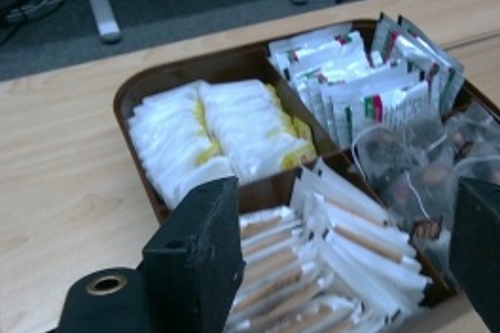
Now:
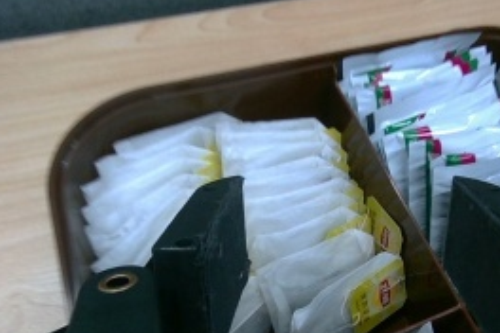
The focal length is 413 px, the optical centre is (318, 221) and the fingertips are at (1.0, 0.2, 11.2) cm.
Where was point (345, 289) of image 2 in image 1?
[280, 158]
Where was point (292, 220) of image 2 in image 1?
[247, 128]
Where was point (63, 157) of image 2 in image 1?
[119, 108]
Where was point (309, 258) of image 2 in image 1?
[258, 147]
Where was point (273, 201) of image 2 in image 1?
[235, 121]
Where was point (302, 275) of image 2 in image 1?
[255, 157]
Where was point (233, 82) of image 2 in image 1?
[206, 60]
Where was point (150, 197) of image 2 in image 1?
[166, 123]
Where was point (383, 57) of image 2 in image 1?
[294, 41]
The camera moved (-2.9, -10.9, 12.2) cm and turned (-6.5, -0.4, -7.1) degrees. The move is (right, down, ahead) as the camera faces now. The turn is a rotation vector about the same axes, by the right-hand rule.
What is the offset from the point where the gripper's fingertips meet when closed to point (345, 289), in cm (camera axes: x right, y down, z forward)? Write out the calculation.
Same point in image 1: (280, 158)
Lens distortion: small
With the camera's turn undone = (280, 158) rotated by (6.5, 0.4, 7.1) degrees = (293, 105)
Shift in y = 105 − 289 = -184 px
Pixels from centre = 105 − 221 = -116 px
Depth = (focal length × move down − pixels from centre × move ahead) ÷ shift = (413 × (-10.9) − (-116) × 12.2) ÷ (-184) = (-4501.7 − (-1415.2)) ÷ (-184) = -3086.5 ÷ (-184) = 16.8 cm
Right of the camera = (x − centre x) × depth ÷ focal length = (345 − 318) × 16.8 ÷ 413 = 1.1 cm
Down from the camera = (y − centre y) × depth ÷ focal length = (289 − 221) × 16.8 ÷ 413 = 2.8 cm
Offset = (right, down, depth) − fingertips = (1.1, 2.8, 16.8) − (1.0, 0.2, 11.2) = (0.1, 2.6, 5.6) cm
If I closed now, would that point be between the fingertips? no
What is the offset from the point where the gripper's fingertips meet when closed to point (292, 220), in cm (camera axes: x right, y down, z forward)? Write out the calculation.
Same point in image 1: (247, 128)
Lens distortion: small
With the camera's turn undone = (247, 128) rotated by (6.5, 0.4, 7.1) degrees = (263, 69)
Shift in y = 69 − 220 = -151 px
Pixels from centre = 69 − 221 = -152 px
Depth = (focal length × move down − pixels from centre × move ahead) ÷ shift = (413 × (-10.9) − (-152) × 12.2) ÷ (-151) = (-4501.7 − (-1854.4)) ÷ (-151) = -2647.3 ÷ (-151) = 17.5 cm
Right of the camera = (x − centre x) × depth ÷ focal length = (292 − 318) × 17.5 ÷ 413 = -1.1 cm
Down from the camera = (y − centre y) × depth ÷ focal length = (220 − 221) × 17.5 ÷ 413 = 0.0 cm
Offset = (right, down, depth) − fingertips = (-1.1, 0.0, 17.5) − (1.0, 0.2, 11.2) = (-2.1, -0.2, 6.3) cm
If I closed now, would that point be between the fingertips? no
